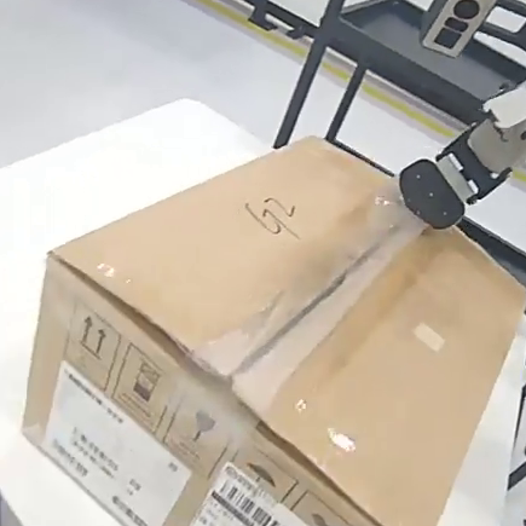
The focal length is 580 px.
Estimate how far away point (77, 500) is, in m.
0.385
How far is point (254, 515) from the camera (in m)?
0.305
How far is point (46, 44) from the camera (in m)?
2.170
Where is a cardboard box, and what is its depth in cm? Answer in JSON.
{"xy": [271, 426], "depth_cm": 26.9}
